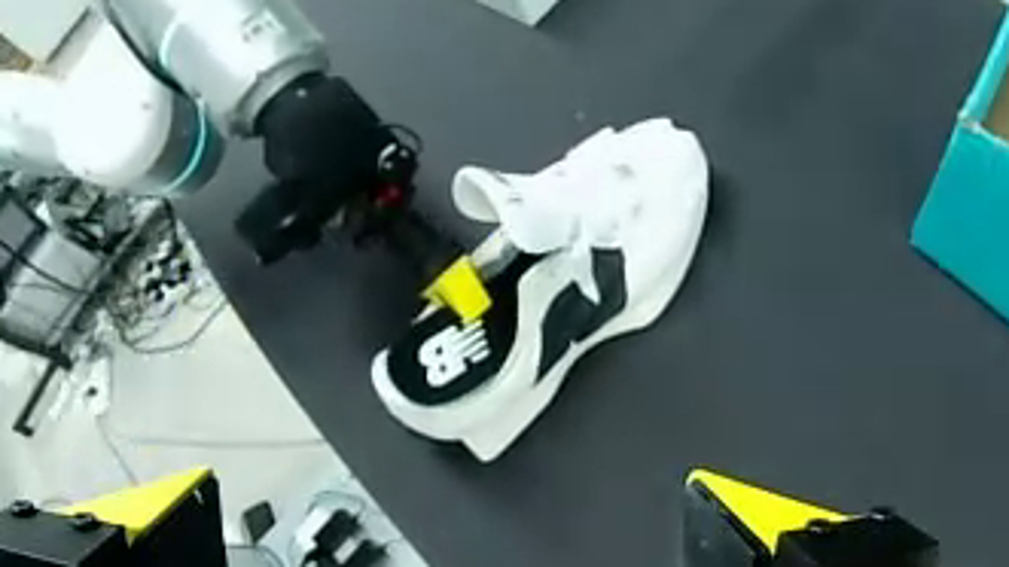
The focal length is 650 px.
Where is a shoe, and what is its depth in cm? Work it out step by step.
Location: (595, 239)
Edges: (471, 450), (612, 133)
Apparent size = √((612 − 471)² + (450 − 133)²) = 347 px
Real size ≈ 23.5 cm
Distance from the camera = focal length × real size ÷ apparent size = 650 × 23.5 ÷ 347 = 44.0 cm
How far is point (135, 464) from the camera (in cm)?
161.4
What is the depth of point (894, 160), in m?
0.415
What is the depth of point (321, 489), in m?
1.250
